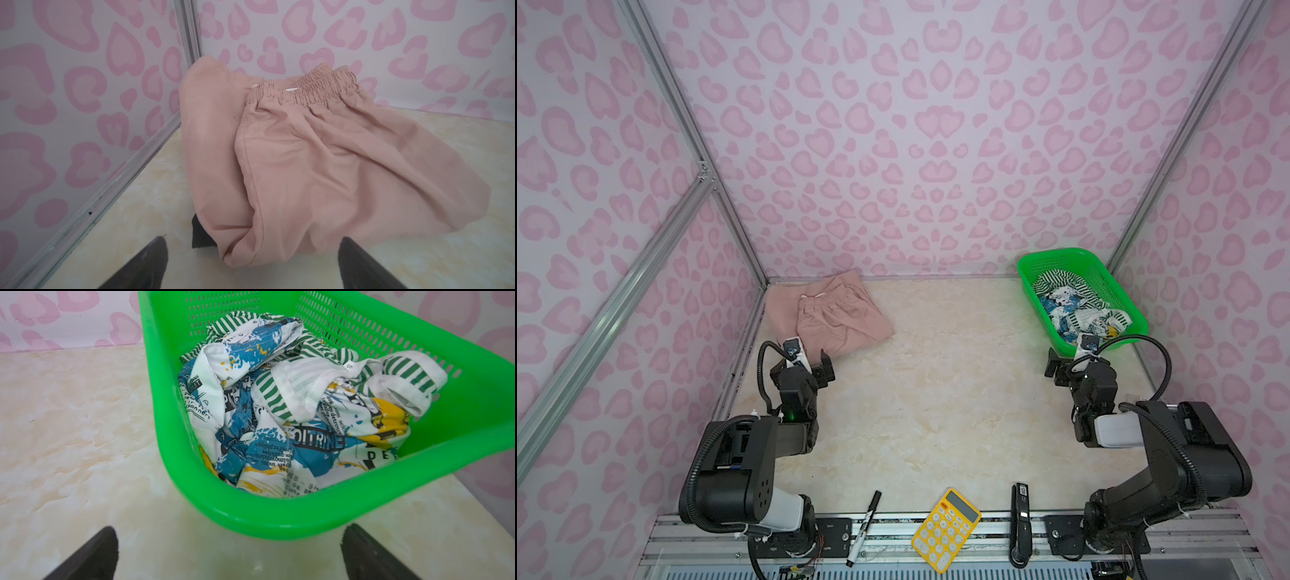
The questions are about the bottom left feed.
Tell me which way, left or right, the TCP should go for the green basket at (x=257, y=522). Use a full sentence. -> Compared with the jaws, the green basket at (x=257, y=522) is off to the right.
Estimate the distance from the camera to the green basket at (x=257, y=522). Use a full sentence. -> Seen from the camera, the green basket at (x=257, y=522) lies at a depth of 9.1 centimetres.
